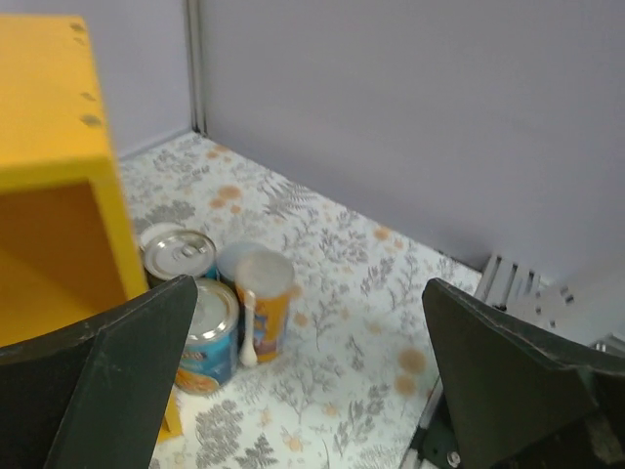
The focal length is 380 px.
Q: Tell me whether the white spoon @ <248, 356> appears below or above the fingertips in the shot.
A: The white spoon @ <248, 356> appears below the fingertips in the shot.
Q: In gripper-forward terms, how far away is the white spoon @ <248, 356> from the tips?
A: 0.102 m in the pointing direction.
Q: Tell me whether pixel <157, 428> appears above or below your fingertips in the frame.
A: In the frame, pixel <157, 428> is below the fingertips.
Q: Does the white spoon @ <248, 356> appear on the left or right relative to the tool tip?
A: Looks like left.
